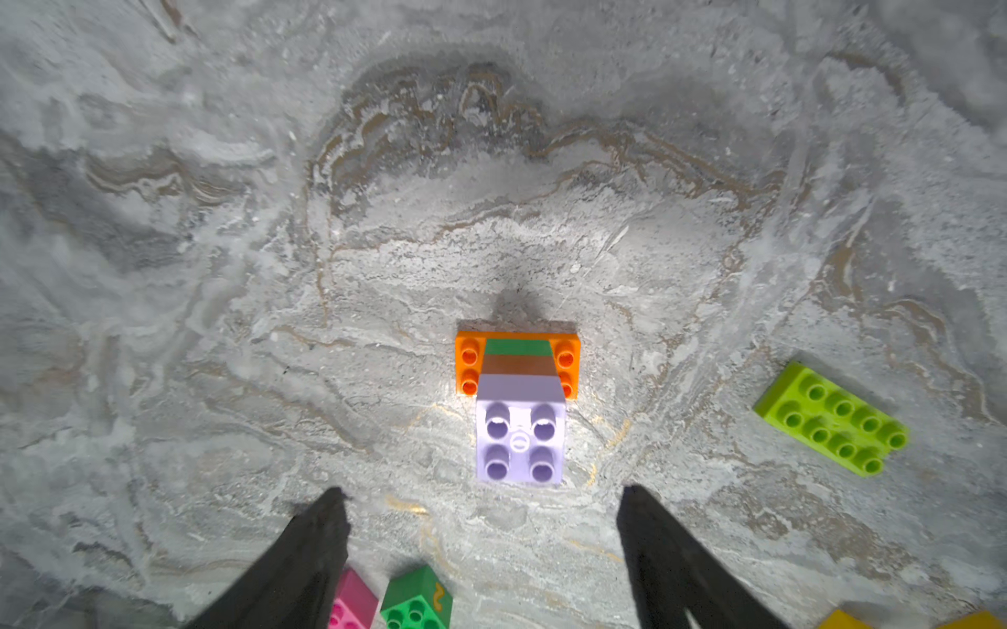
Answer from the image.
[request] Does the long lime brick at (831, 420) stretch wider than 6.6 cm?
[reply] No.
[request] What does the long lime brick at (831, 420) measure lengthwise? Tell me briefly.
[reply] About 7 cm, I think.
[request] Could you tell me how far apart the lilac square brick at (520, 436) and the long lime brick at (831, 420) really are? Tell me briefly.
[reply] Straight line: 17 cm.
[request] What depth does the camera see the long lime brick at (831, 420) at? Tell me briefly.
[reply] Depth: 18 cm.
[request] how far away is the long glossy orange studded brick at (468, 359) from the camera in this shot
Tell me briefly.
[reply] About 18 cm.
